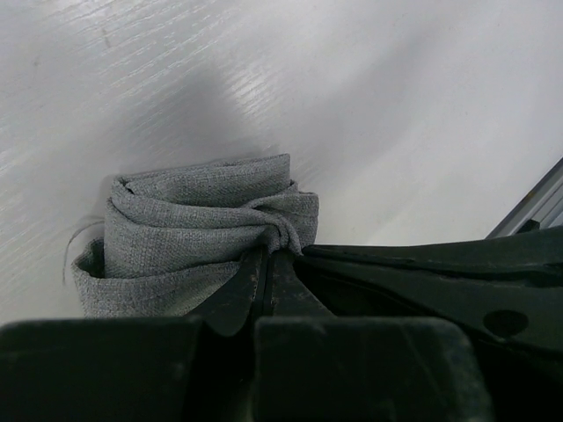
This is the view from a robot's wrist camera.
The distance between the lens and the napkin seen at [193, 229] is 12.9 centimetres.
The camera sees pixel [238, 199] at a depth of 14.3 centimetres.
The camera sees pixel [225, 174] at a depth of 13.6 centimetres.
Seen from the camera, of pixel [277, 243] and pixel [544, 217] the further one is pixel [544, 217].
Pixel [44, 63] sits 9.8 centimetres from the camera.
